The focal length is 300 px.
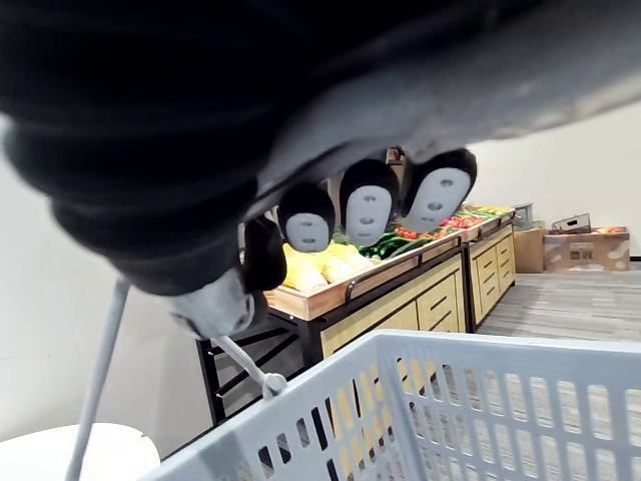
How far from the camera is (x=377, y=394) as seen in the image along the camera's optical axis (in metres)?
0.268

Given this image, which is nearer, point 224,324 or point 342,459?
point 224,324

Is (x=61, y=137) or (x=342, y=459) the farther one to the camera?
(x=342, y=459)

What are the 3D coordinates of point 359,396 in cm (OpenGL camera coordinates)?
(3.9, -12.2, -25.5)

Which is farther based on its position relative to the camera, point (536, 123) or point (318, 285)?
point (318, 285)

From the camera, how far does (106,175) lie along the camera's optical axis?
5.3cm

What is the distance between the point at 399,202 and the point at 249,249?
0.055 meters

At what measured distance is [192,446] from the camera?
185mm

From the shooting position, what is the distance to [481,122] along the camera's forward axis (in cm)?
6.1

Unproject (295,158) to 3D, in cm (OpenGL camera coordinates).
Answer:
(-0.4, 2.2, -7.0)

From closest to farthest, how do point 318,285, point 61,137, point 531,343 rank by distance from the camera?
point 61,137 → point 531,343 → point 318,285

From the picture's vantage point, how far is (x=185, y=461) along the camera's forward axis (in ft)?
0.584

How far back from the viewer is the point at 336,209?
86 mm

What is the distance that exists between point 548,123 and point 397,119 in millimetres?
33

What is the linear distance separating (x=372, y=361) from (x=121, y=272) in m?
0.240

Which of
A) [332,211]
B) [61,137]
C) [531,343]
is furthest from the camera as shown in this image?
[531,343]

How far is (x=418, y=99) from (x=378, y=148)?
0.013 meters

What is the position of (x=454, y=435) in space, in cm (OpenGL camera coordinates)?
(11.2, -14.6, -24.0)

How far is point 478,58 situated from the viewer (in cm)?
5.3

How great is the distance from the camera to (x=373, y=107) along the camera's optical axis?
0.064 m

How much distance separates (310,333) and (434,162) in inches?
28.95

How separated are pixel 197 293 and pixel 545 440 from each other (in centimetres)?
26.6

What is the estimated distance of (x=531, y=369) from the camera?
8.16 inches
